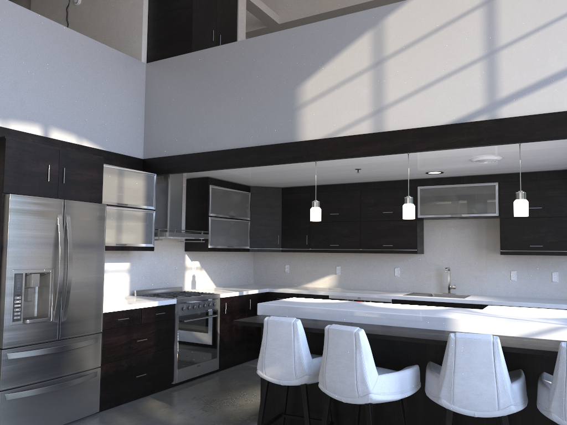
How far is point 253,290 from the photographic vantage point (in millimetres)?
6214

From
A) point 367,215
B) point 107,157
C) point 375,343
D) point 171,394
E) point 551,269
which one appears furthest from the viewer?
point 367,215

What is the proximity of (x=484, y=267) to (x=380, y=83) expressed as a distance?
287cm

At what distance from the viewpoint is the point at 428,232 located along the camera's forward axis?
6.20 m

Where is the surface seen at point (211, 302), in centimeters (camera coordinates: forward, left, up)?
(543, 80, -92)

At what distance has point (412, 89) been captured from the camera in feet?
13.3

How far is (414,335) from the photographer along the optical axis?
120 inches

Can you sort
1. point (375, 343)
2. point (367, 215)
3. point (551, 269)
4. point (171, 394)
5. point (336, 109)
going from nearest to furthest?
point (375, 343) → point (336, 109) → point (171, 394) → point (551, 269) → point (367, 215)

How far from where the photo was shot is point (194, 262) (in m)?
6.25

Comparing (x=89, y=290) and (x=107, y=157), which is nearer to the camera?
(x=89, y=290)

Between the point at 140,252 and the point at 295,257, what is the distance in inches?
95.4

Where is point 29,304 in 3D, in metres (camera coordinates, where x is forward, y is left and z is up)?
(3.69, 1.91, -0.63)

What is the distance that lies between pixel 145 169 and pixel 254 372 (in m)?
2.59

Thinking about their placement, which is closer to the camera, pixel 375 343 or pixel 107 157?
pixel 375 343

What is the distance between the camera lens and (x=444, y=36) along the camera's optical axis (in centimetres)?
394

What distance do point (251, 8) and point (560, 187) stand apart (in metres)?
4.38

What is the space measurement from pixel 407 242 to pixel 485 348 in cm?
341

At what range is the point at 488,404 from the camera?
2.61 m

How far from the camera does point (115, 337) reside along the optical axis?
4.29 m

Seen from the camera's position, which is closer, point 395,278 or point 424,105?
point 424,105

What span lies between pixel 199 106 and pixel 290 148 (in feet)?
4.10

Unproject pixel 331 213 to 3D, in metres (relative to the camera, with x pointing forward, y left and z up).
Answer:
(6.51, -0.64, 0.09)

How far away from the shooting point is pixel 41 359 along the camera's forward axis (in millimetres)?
3652
